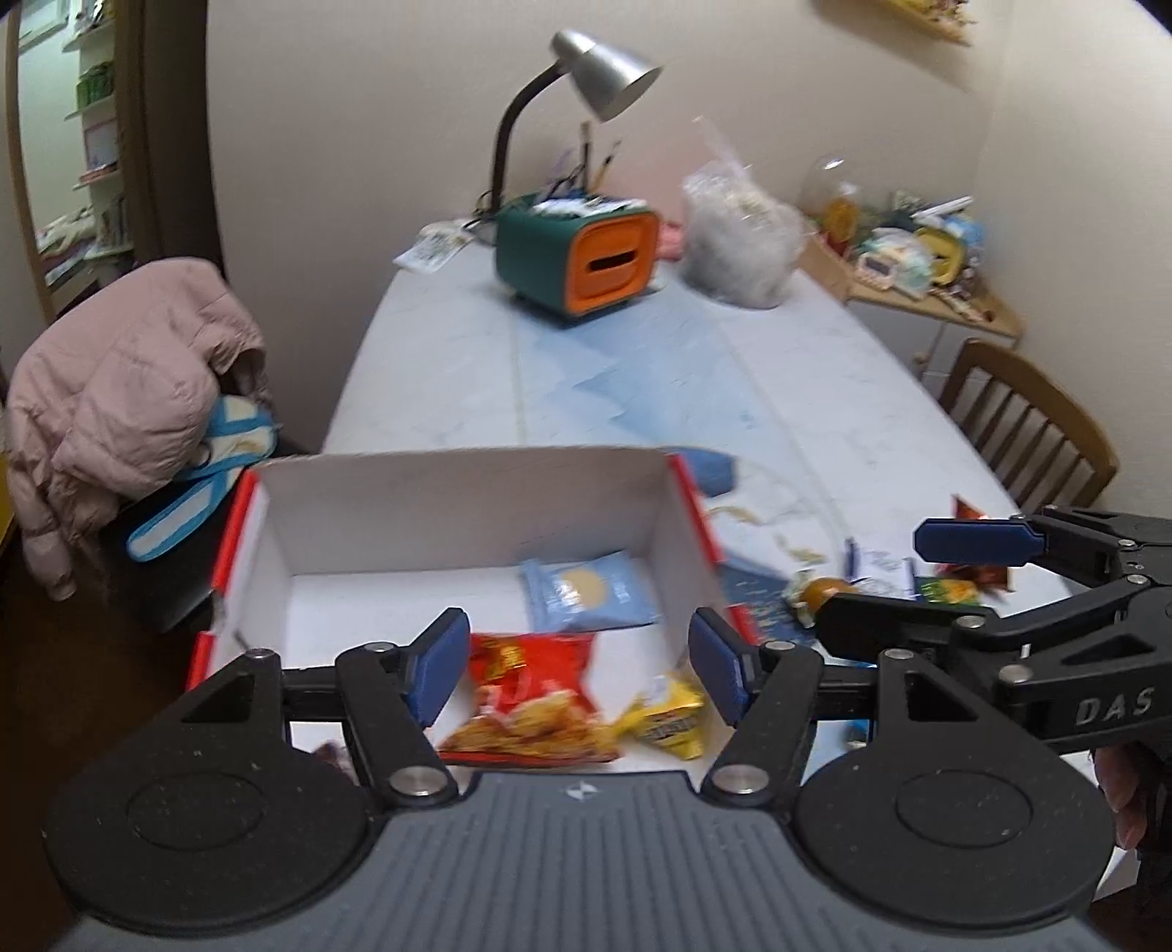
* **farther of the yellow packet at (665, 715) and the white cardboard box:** The white cardboard box
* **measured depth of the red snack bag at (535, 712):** 0.266 m
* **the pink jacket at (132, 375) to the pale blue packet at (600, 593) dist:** 0.814 m
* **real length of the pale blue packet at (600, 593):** 0.086 m
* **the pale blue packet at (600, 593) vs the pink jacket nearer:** The pale blue packet
